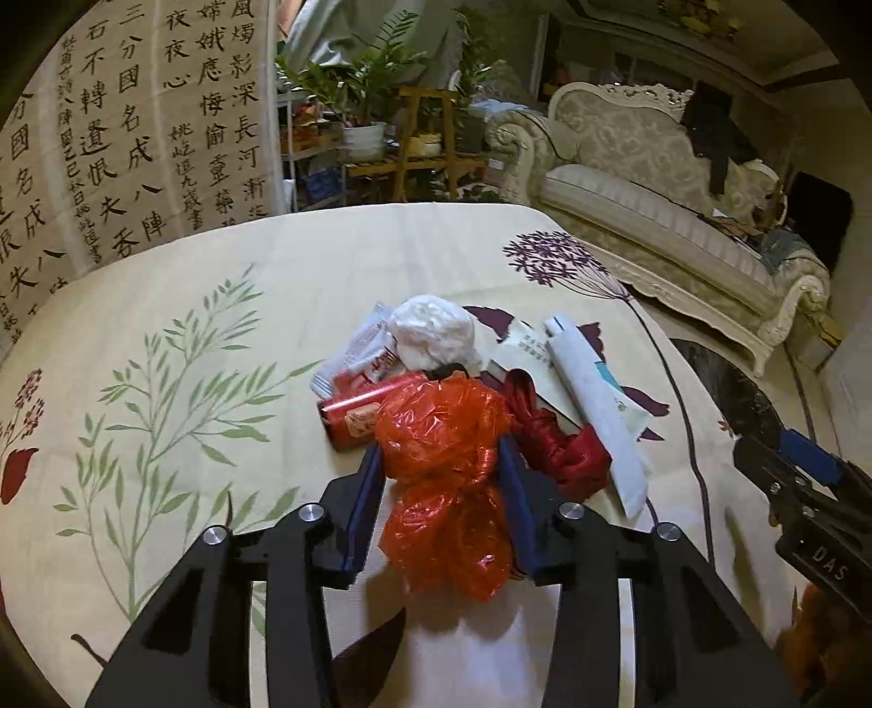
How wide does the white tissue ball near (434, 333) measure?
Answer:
The white tissue ball near (434, 333) measures 0.039 m across.
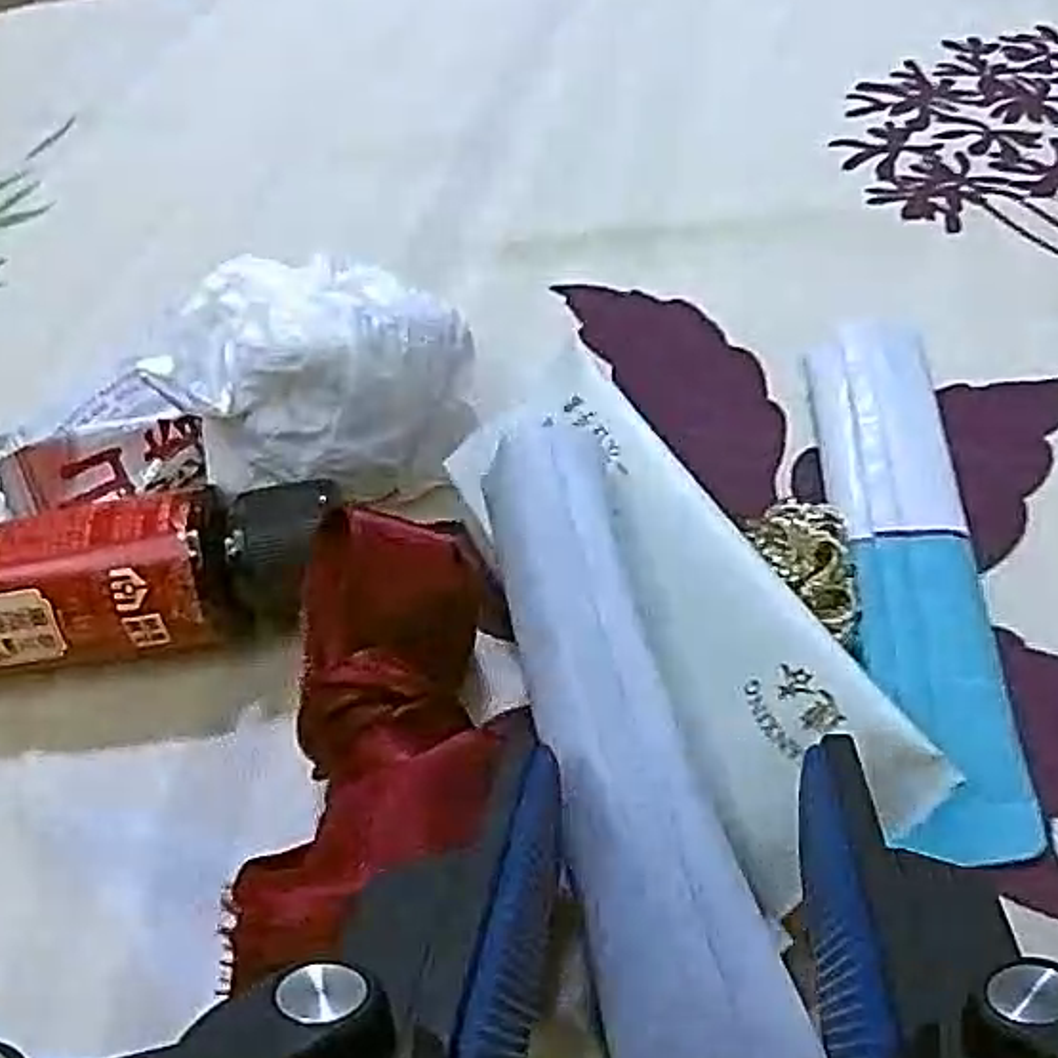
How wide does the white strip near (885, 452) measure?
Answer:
The white strip near (885, 452) measures 0.019 m across.
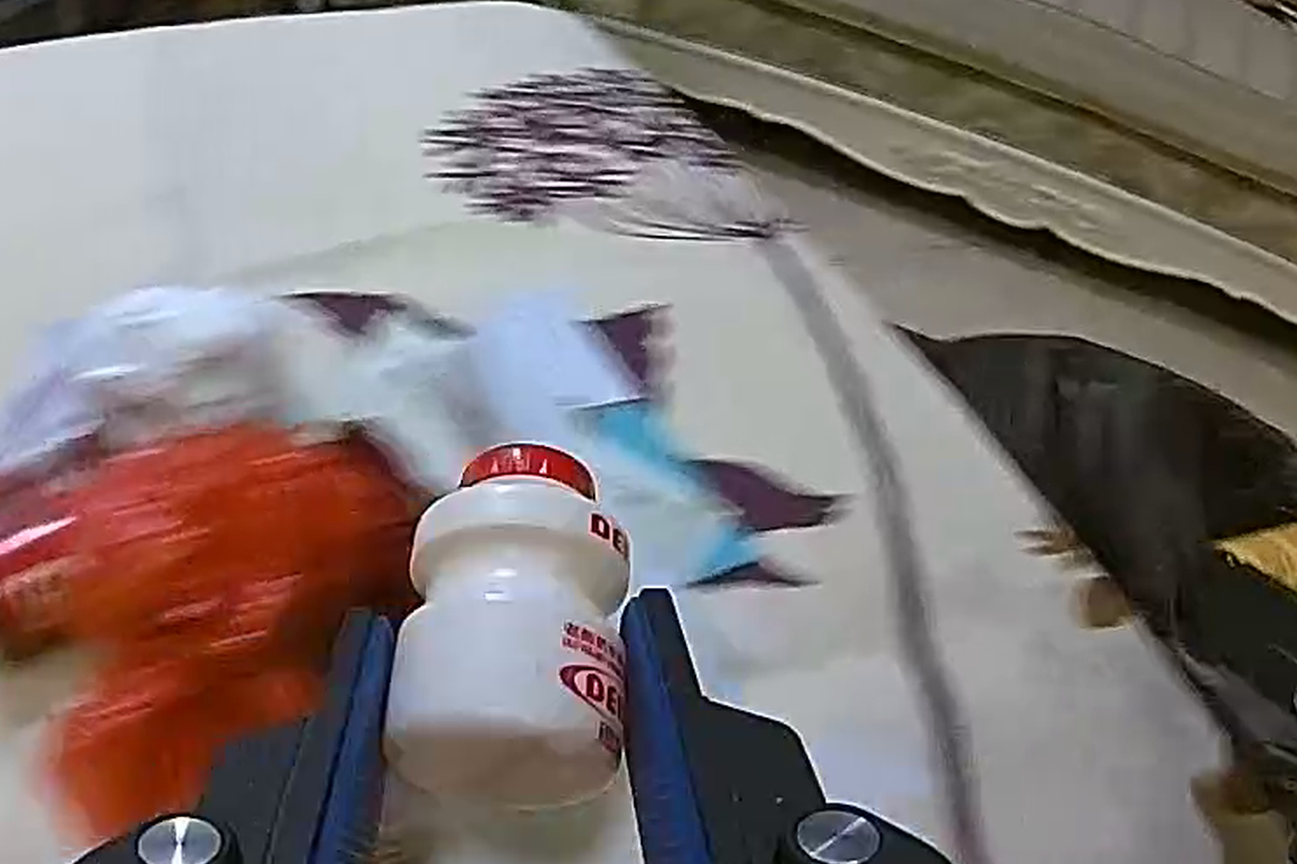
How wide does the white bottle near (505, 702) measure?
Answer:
The white bottle near (505, 702) measures 0.022 m across.
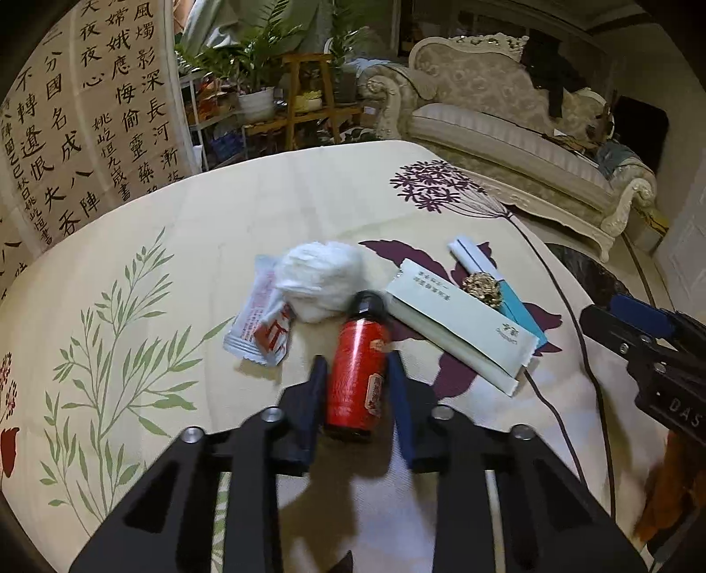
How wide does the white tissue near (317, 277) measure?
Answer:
The white tissue near (317, 277) measures 0.041 m across.
